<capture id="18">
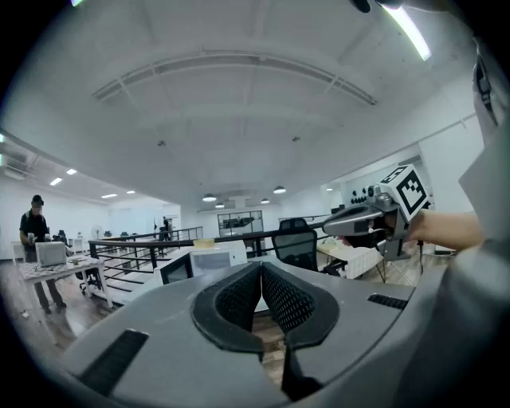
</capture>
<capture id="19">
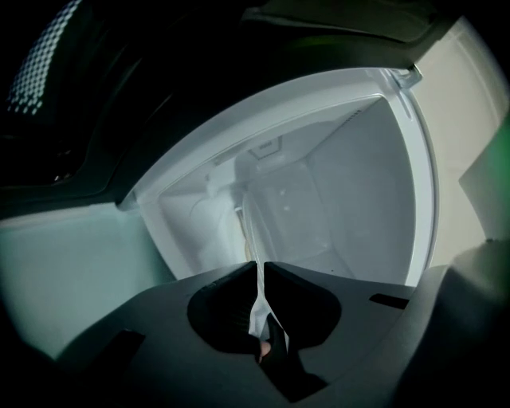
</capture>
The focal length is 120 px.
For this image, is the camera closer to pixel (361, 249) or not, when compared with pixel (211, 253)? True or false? false
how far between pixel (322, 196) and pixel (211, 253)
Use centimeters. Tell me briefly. Somewhere around 28 centimeters.
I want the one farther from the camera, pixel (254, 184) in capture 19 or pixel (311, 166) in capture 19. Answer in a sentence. It's pixel (254, 184) in capture 19.
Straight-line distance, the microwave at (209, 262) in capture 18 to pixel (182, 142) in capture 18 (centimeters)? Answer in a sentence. My estimate is 312 centimeters.
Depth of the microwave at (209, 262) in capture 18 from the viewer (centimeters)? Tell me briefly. Depth: 102 centimeters.
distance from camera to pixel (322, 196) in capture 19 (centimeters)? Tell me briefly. Approximately 28 centimeters.
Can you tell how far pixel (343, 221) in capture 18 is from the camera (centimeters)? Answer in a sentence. It's about 18 centimeters away.
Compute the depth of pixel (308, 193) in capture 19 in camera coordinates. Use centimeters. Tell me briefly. Maybe 30 centimeters.
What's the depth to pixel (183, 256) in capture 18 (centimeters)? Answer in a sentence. That's 70 centimeters.
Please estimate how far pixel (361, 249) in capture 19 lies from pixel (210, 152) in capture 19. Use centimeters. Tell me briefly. Close to 29 centimeters.
